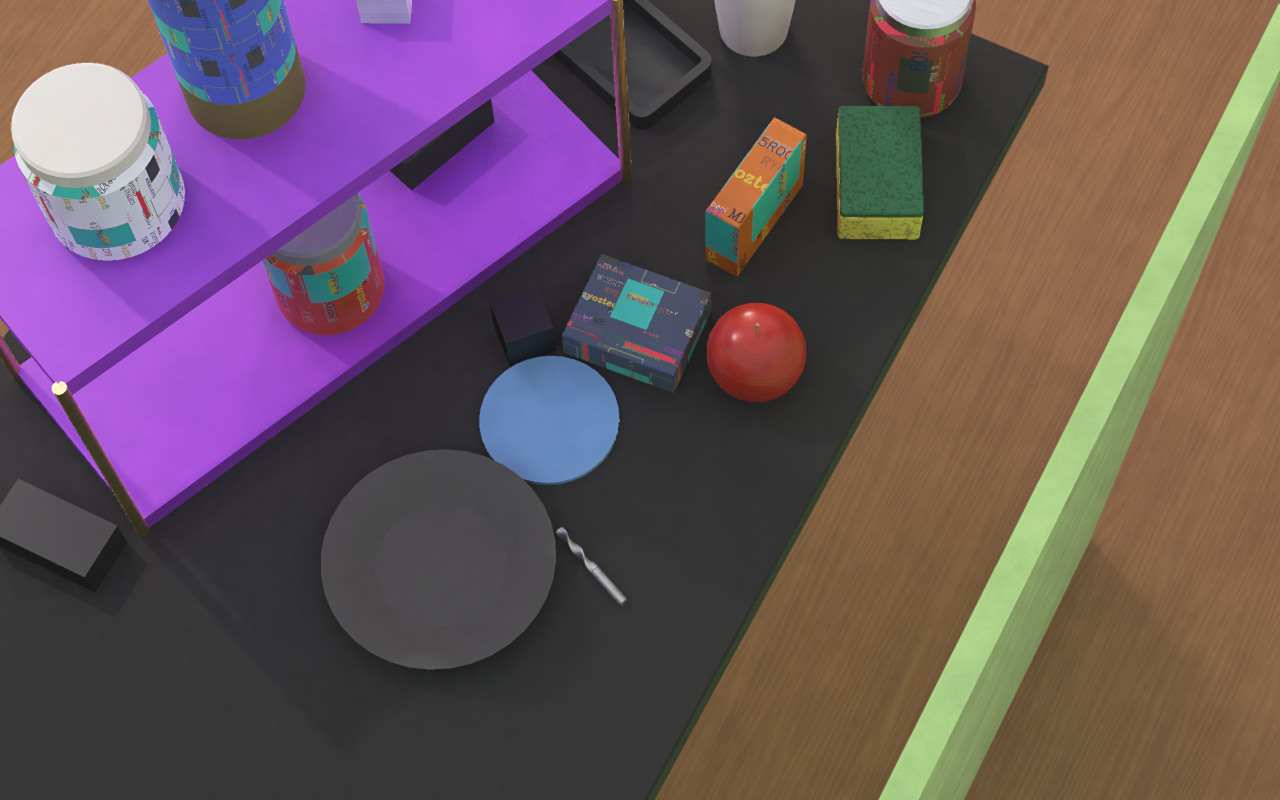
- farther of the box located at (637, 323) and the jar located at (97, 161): the box
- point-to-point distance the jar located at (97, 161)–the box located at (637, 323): 0.42m
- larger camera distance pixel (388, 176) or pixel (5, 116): pixel (5, 116)
